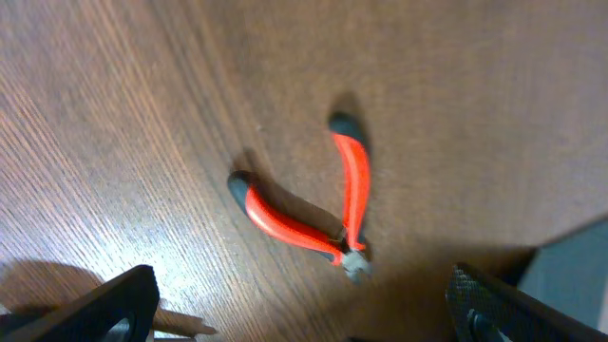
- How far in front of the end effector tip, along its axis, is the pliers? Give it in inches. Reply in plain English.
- It's 2.4 inches.
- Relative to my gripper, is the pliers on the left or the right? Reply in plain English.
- The pliers? left.
